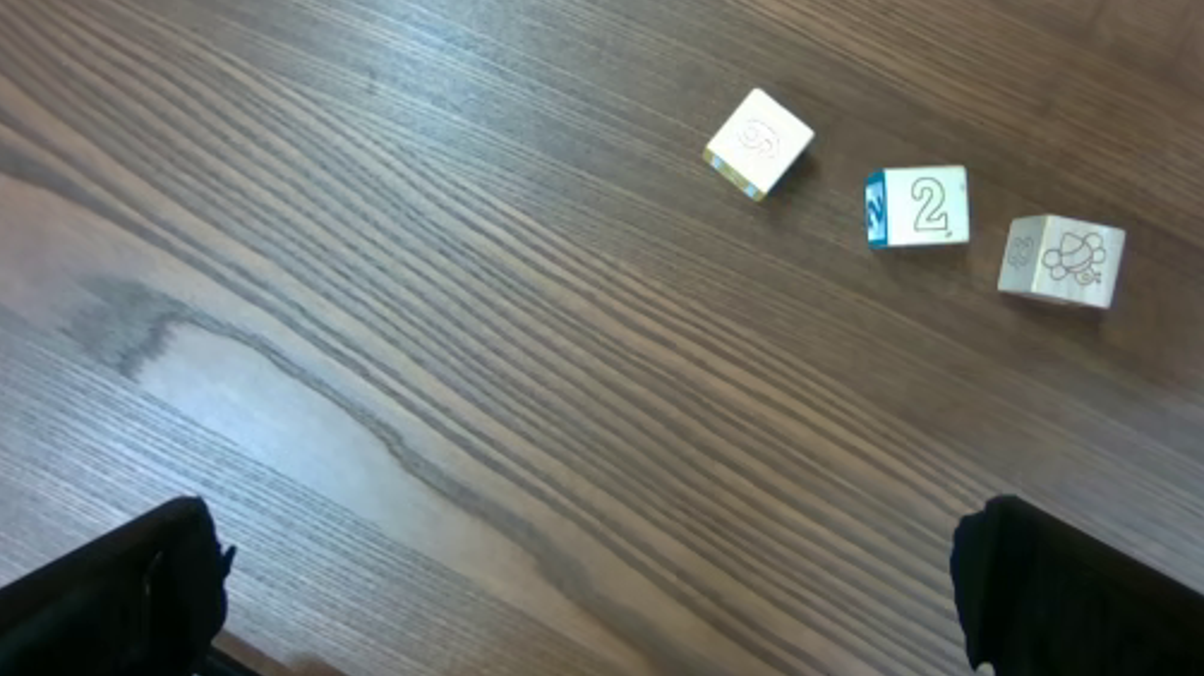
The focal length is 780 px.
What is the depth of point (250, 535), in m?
0.339
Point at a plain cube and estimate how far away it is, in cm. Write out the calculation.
Location: (1061, 267)
Endpoints: (1053, 301), (1070, 219)
Size in the image = √((1070 − 1053)² + (301 − 219)²) = 84 px
Actual size ≈ 3.1 cm
Distance = focal length × actual size ÷ size in the image = 780 × 3.1 ÷ 84 = 28.8 cm
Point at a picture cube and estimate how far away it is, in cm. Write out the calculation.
Location: (917, 195)
Endpoints: (915, 167), (919, 246)
Size in the image = √((919 − 915)² + (246 − 167)²) = 79 px
Actual size ≈ 3.0 cm
Distance = focal length × actual size ÷ size in the image = 780 × 3.0 ÷ 79 = 29.6 cm
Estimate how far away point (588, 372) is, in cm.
32.9
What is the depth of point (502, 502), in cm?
33.0
